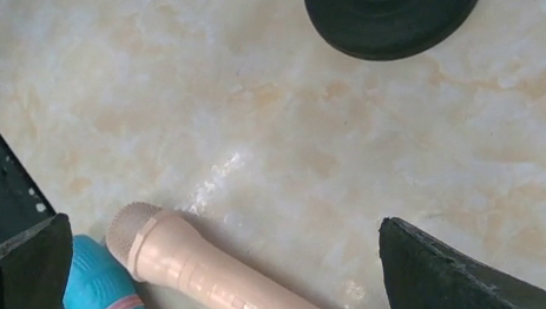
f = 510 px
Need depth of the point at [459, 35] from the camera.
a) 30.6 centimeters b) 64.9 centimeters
a
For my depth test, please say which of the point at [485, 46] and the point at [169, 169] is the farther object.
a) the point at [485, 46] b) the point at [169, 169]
b
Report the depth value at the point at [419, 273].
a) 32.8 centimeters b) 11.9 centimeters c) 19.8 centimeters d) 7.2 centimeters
b
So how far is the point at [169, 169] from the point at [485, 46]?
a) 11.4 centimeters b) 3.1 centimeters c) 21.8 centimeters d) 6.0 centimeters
c
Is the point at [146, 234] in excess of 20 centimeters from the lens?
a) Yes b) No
a
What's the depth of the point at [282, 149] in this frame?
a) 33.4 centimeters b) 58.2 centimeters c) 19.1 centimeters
a
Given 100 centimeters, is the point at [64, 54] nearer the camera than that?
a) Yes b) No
a
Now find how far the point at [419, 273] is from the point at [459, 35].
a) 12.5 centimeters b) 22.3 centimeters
b
